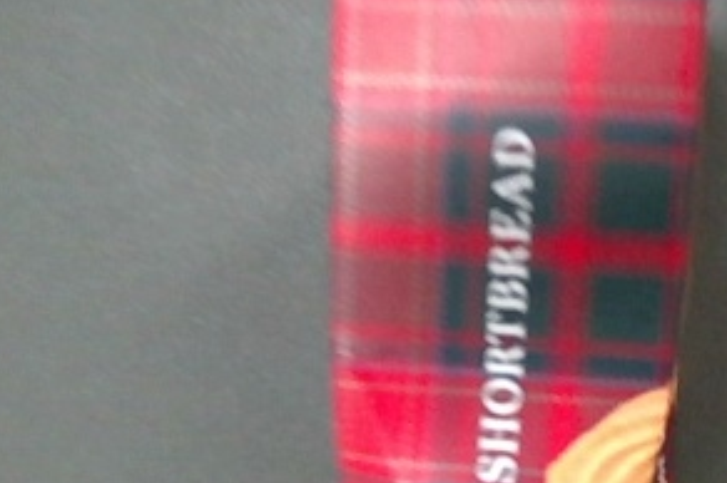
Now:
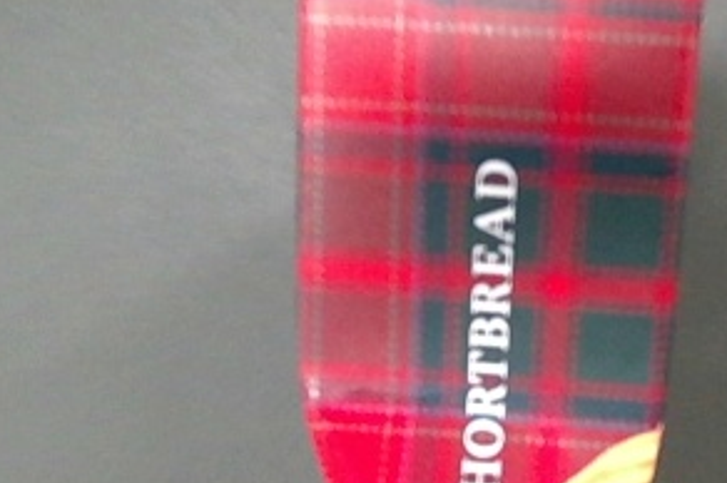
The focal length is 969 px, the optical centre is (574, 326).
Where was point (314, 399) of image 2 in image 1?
moved
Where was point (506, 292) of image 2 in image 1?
moved
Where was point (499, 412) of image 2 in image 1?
moved
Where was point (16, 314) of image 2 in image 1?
out of view
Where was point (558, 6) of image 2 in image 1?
moved
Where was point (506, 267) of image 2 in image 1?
moved
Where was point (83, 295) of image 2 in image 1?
out of view
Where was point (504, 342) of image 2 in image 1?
moved
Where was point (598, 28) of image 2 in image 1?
moved
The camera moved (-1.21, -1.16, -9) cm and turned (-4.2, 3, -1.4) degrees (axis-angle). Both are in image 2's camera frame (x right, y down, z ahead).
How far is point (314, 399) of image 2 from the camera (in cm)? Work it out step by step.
In image 1: it moved, so can't triangulate
Depth ≈ 10.5 cm
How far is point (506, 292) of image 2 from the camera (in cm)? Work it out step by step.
In image 1: it moved, so can't triangulate
Depth ≈ 10.2 cm
